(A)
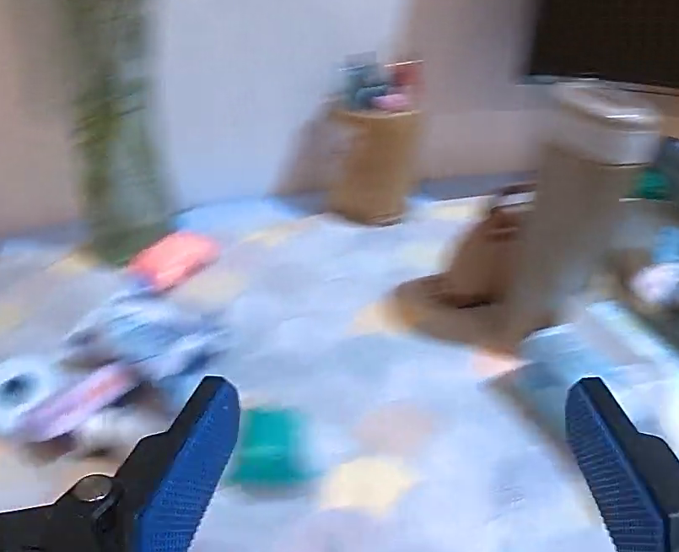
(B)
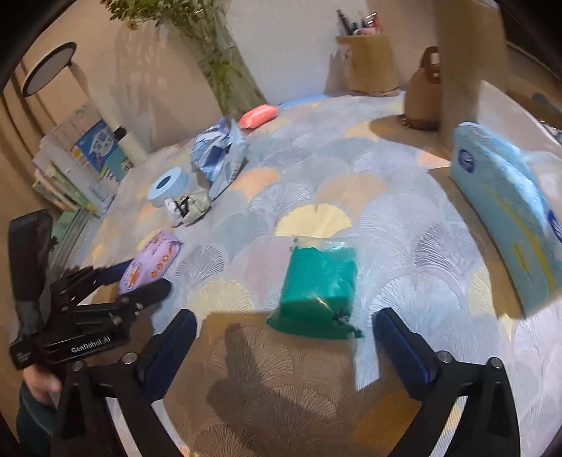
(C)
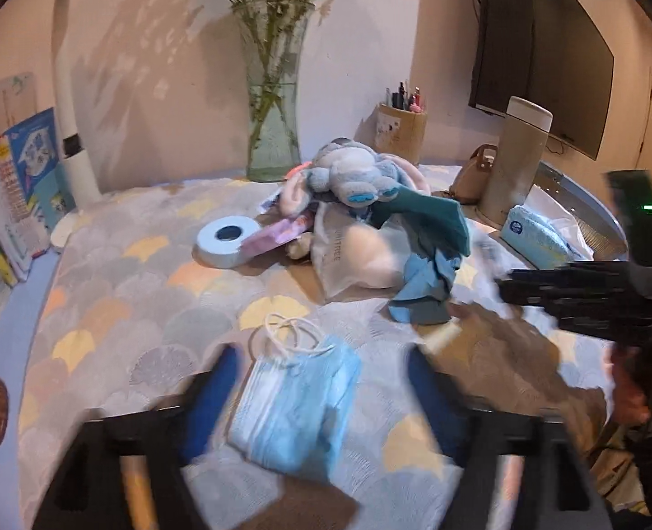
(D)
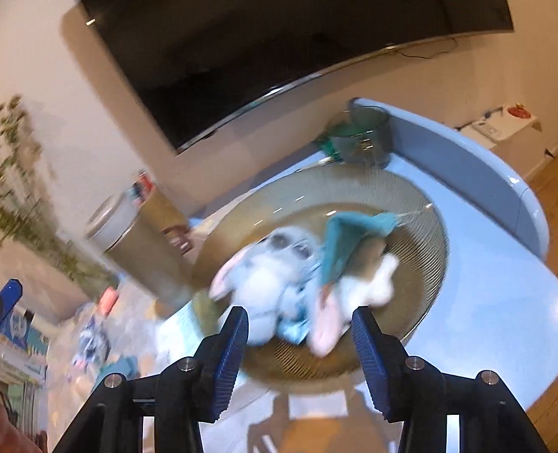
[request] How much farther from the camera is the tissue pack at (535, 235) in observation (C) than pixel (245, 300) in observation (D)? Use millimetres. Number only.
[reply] 43
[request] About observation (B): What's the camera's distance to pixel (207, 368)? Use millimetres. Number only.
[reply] 120
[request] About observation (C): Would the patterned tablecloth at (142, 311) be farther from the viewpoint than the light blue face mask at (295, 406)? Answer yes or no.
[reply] Yes.
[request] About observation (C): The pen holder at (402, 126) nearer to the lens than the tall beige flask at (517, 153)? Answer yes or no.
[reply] No.
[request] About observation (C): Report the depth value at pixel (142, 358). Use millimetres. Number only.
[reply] 167
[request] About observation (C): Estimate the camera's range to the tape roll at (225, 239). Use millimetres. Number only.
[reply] 263
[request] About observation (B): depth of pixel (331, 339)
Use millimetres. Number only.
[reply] 110
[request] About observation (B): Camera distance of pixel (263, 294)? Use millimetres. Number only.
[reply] 139
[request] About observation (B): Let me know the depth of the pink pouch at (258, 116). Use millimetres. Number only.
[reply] 284
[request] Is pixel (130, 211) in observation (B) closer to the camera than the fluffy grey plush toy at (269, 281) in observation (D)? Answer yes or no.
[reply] No.
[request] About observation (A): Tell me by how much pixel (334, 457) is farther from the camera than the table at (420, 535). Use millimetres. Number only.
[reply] 40
